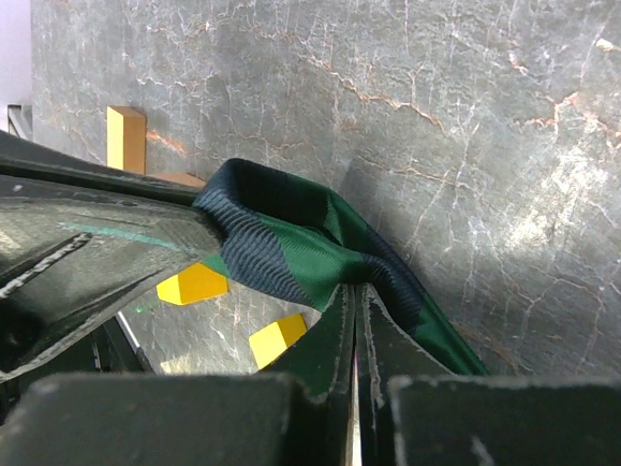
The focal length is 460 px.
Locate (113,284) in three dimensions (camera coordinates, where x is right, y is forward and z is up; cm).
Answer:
(-6.0, 14.9, -1.6)

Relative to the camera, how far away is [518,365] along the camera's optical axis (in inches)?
4.69

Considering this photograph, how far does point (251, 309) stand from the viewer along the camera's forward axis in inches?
8.68

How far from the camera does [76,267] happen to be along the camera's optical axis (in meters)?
0.145

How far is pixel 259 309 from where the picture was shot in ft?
0.709

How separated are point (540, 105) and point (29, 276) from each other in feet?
0.477

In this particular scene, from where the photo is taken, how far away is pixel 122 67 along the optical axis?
0.963 feet

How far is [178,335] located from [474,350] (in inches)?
8.14

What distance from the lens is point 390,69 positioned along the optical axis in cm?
13.8

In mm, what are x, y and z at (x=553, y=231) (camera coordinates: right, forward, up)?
(60, 107, 0)

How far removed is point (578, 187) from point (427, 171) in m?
0.043

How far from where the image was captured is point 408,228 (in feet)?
0.466

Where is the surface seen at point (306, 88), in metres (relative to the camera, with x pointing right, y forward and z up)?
(-0.001, 0.169, 0.052)

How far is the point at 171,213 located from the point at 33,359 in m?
0.066

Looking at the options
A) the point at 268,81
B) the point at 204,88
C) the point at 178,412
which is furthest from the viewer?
the point at 204,88

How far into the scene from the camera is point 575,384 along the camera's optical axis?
0.102 ft

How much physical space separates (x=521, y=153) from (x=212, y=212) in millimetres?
86

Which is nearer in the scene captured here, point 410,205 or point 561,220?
point 561,220

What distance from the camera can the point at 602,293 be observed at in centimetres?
10.0

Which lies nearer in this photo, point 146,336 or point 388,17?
point 388,17

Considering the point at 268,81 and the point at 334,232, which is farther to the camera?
the point at 268,81

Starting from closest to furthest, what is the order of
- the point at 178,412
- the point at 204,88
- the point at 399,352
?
the point at 178,412
the point at 399,352
the point at 204,88
